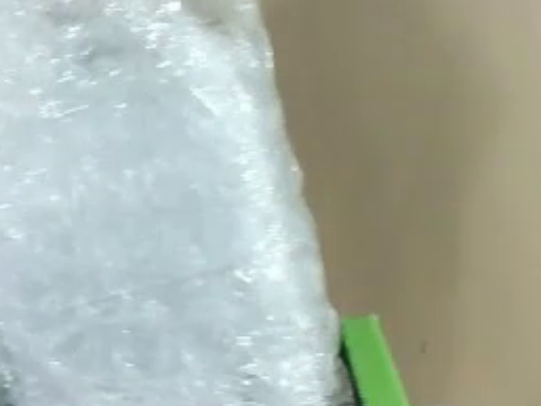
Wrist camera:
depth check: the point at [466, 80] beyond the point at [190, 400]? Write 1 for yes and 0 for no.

1

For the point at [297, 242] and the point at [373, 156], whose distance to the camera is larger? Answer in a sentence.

The point at [373, 156] is more distant.

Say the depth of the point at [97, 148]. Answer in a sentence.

The camera is 0.103 meters from the point at [97, 148].

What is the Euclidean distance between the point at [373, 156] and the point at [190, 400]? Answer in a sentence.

My estimate is 0.098 meters.

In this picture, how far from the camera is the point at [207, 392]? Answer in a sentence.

It's about 0.116 meters away.

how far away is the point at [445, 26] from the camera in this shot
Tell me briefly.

About 0.191 meters.

